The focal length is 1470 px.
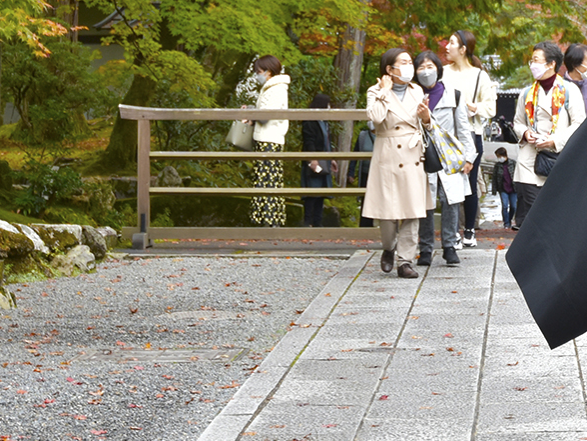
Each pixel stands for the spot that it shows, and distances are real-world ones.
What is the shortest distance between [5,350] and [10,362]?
1.31ft

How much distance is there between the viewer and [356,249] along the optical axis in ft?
41.6

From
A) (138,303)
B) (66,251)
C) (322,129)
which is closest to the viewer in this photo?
(138,303)

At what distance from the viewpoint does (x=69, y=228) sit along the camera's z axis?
12.2 meters

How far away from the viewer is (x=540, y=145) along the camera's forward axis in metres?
10.3

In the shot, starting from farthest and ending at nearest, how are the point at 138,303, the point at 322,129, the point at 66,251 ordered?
the point at 322,129
the point at 66,251
the point at 138,303

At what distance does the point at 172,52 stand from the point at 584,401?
8616 millimetres

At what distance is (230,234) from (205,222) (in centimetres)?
257

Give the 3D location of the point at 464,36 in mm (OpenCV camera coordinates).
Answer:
(1291, -1394, 11075)

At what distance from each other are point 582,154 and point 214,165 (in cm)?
1213

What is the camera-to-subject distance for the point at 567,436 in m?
5.51

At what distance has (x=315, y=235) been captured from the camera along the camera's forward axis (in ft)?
42.5

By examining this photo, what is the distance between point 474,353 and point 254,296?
305 cm

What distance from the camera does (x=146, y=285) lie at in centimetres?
1087

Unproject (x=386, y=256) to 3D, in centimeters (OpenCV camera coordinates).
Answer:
(68, 26, 1069)

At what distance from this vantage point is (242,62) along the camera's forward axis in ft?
59.2

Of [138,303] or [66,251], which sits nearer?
[138,303]

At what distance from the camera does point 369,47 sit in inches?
859

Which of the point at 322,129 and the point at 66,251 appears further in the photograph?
the point at 322,129

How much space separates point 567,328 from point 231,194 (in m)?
10.4

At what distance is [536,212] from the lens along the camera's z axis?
365 cm

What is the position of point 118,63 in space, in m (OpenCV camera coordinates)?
(-1.77, -1.62, 15.46)
